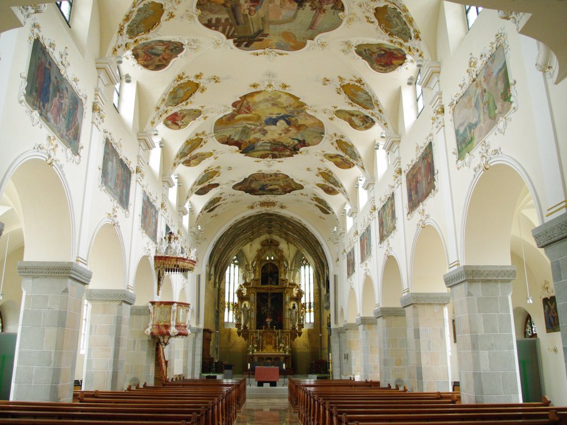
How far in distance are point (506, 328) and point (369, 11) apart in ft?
25.0

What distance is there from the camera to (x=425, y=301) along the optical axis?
46.4ft

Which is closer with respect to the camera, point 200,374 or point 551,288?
point 551,288

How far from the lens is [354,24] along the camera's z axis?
42.9 feet

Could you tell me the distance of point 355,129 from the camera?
18.5m

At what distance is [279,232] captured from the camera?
1454 inches

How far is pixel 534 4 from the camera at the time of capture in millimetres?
6089

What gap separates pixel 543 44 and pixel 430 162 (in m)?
5.92

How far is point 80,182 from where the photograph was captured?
428 inches

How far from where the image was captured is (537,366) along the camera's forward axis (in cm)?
1864

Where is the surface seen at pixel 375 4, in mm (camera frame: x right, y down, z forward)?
(2105, -4782, 12078)

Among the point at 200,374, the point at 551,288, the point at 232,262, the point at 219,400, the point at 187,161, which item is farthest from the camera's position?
the point at 232,262

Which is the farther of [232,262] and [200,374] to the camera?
[232,262]

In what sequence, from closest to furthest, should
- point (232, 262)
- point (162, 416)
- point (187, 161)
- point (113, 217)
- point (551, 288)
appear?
point (162, 416) → point (113, 217) → point (551, 288) → point (187, 161) → point (232, 262)

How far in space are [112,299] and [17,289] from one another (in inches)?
325

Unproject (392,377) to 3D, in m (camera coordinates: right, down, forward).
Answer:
(3.42, 5.17, 16.48)

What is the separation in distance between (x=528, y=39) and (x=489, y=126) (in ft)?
6.10

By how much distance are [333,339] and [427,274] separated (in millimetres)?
15066

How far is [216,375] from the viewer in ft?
95.9

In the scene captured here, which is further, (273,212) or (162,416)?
(273,212)

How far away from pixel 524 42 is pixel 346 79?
7957 millimetres

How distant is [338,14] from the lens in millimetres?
12859

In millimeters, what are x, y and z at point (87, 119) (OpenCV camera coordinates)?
(-4226, -2018, 11242)
